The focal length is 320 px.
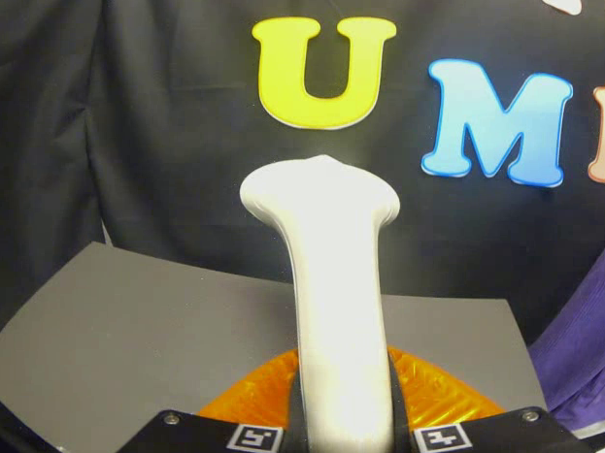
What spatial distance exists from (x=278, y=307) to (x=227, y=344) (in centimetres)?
7.0

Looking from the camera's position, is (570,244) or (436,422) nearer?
(436,422)

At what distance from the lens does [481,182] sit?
663mm

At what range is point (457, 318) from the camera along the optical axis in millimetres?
299

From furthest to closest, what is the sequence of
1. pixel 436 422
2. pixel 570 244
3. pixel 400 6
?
pixel 570 244 > pixel 400 6 > pixel 436 422

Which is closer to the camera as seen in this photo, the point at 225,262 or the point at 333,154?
the point at 333,154

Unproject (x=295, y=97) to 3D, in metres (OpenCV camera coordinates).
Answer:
(-0.023, -0.327, 0.655)

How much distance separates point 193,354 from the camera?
267 mm

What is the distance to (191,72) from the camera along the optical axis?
0.645 metres

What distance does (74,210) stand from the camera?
70.4cm

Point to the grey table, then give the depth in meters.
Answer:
[125,338], 0.275 meters

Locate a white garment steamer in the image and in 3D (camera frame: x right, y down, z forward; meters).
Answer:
(332, 308), at (0.011, 0.036, 0.117)

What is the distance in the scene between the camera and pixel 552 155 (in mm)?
581

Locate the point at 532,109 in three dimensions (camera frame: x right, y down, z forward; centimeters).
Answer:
(52.4, -31.3, 54.7)

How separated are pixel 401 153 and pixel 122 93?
738 mm

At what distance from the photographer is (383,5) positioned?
52.5 centimetres

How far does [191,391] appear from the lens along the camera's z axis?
0.230m

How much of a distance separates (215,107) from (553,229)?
947 millimetres

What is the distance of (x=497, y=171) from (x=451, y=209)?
0.521ft
